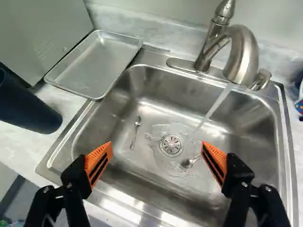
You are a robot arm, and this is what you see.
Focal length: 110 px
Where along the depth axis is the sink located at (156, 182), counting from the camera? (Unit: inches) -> About 18.3in.
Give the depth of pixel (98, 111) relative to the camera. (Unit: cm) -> About 36.8cm.
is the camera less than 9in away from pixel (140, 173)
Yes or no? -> No.
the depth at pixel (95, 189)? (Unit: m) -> About 0.270m.
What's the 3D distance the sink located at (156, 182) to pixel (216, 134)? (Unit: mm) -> About 352mm.
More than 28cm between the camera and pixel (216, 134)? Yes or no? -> Yes.
